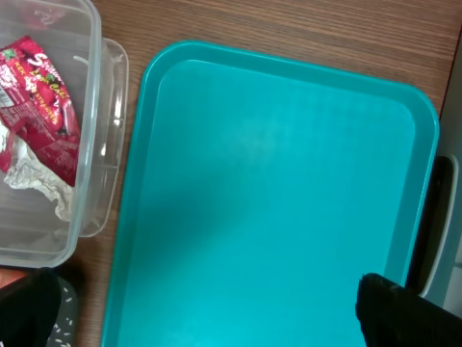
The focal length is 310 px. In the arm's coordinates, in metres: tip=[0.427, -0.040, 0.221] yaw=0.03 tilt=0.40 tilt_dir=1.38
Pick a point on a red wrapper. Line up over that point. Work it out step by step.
Red wrapper: pixel (17, 77)
Where the gripper would land: (188, 193)
Error right in the picture ≈ -0.150 m
Error up in the picture ≈ 0.105 m
Picture right, in the arm's axes = (cos(yaw), sin(yaw)) = (cos(0.03), sin(0.03)) = (1.000, 0.030)
Picture up, in the arm's axes = (-sin(yaw), cos(yaw)) = (-0.030, 1.000)
Move = error right × picture right + error up × picture up = -0.150 × (1.000, 0.030) + 0.105 × (-0.030, 1.000) = (-0.153, 0.100) m
New position = tip + move = (0.427, -0.040) + (-0.153, 0.100) = (0.274, 0.060) m
Length of the move = √((-0.153)² + 0.100²) = 0.183 m
Lined up already (within 0.02 m)? 0.183 ≥ 0.02, so no
